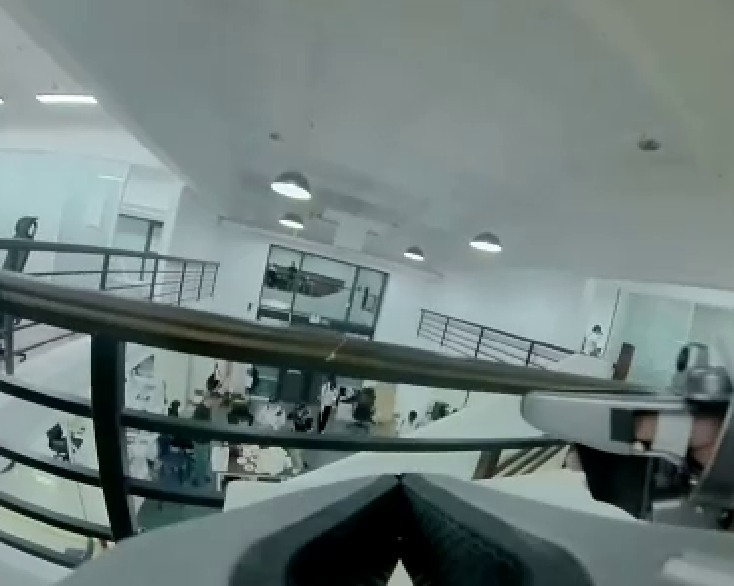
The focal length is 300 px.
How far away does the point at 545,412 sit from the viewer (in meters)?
0.15

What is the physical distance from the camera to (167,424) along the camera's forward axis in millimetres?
519

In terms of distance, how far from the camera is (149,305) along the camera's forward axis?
503mm

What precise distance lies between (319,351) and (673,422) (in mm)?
537

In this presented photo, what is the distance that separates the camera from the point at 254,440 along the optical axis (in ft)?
1.84

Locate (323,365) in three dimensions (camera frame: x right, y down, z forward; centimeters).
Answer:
(-8.7, 14.0, 57.3)

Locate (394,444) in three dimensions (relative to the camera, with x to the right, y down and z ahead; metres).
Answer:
(0.062, 0.362, 0.655)

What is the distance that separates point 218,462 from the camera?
13.820ft

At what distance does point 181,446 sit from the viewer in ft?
15.23

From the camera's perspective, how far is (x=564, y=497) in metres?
0.55

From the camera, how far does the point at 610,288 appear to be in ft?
15.33

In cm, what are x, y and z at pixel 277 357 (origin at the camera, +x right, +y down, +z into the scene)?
(-17.1, 11.9, 55.2)

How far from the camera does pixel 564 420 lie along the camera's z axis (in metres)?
0.14
